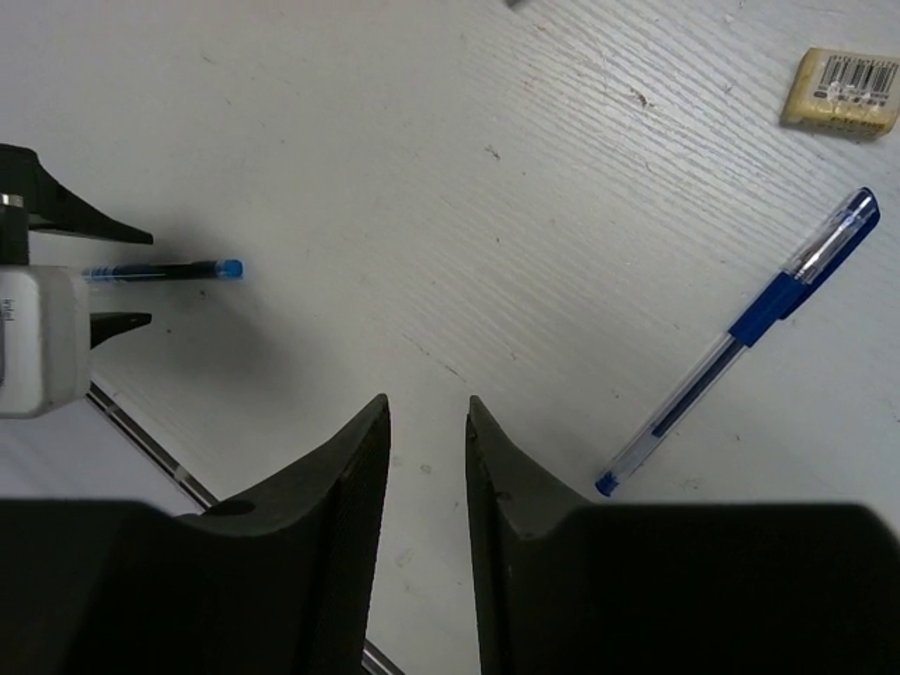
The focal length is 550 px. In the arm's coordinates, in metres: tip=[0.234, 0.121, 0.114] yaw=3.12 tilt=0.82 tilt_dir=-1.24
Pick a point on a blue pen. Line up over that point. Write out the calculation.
Blue pen: pixel (807, 270)
Where the gripper would land: (517, 354)
Error right in the image ≈ 0.108 m
Error up in the image ≈ 0.037 m
Image right, in the arm's axes = (cos(yaw), sin(yaw)) = (cos(3.12), sin(3.12)) = (-1.000, 0.022)
Image up, in the arm's axes = (-sin(yaw), cos(yaw)) = (-0.022, -1.000)
Move = error right * image right + error up * image up = 0.108 * (-1.000, 0.022) + 0.037 * (-0.022, -1.000) = (-0.109, -0.035) m
New position = tip + move = (0.234, 0.121) + (-0.109, -0.035) = (0.125, 0.086) m
Distance to move = sqrt((-0.109)^2 + (-0.035)^2) = 0.114 m
Lined up already (within 0.02 m)? 0.114 >= 0.02, so no
